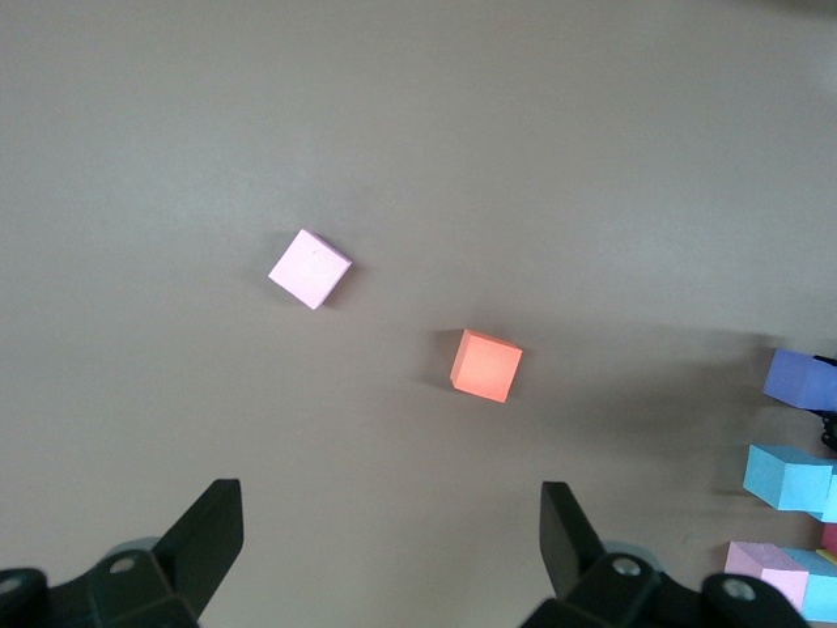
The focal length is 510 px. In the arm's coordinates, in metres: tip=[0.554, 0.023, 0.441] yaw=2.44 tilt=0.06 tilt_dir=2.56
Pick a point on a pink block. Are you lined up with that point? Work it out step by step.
Pink block: at (309, 268)
Going straight down, the gripper lands at: (393, 341)
Error right in the picture ≈ -0.086 m
Error up in the picture ≈ 0.087 m
Picture right, in the arm's axes = (cos(yaw), sin(yaw)) = (cos(2.44), sin(2.44)) = (-0.764, 0.645)
Picture up, in the arm's axes = (-sin(yaw), cos(yaw)) = (-0.645, -0.764)
Move = error right × picture right + error up × picture up = -0.086 × (-0.764, 0.645) + 0.087 × (-0.645, -0.764) = (0.010, -0.122) m
Goal = tip + move = (0.554, 0.023) + (0.010, -0.122) = (0.564, -0.099) m
Distance to move = √(0.010² + (-0.122)²) = 0.122 m
Lined up (within 0.02 m)? 0.122 ≥ 0.02, so no
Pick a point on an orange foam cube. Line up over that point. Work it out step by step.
Orange foam cube: at (487, 360)
Going straight down, the gripper lands at: (393, 341)
Error right in the picture ≈ 0.103 m
Error up in the picture ≈ -0.016 m
Picture right, in the arm's axes = (cos(yaw), sin(yaw)) = (cos(2.44), sin(2.44)) = (-0.764, 0.645)
Picture up, in the arm's axes = (-sin(yaw), cos(yaw)) = (-0.645, -0.764)
Move = error right × picture right + error up × picture up = 0.103 × (-0.764, 0.645) + (-0.016) × (-0.645, -0.764) = (-0.068, 0.079) m
Goal = tip + move = (0.554, 0.023) + (-0.068, 0.079) = (0.486, 0.102) m
Distance to move = √((-0.068)² + 0.079²) = 0.104 m
Already lined up (within 0.02 m)? 0.104 ≥ 0.02, so no
